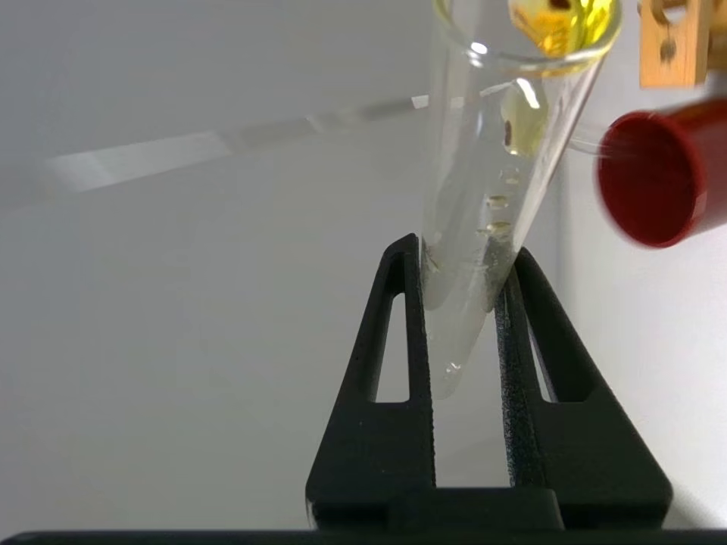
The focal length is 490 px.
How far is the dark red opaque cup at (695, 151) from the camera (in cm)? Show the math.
Physical size ≈ 6.9 cm
Opposite edges: (681, 108), (720, 224)
Apparent size = √((720 - 681)² + (224 - 108)²) = 122 px
Distance = focal length × physical size / apparent size = 490 × 6.9 / 122 = 27.7 cm
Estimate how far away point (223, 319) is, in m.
0.422
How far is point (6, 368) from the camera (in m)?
0.372
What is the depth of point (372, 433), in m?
0.077
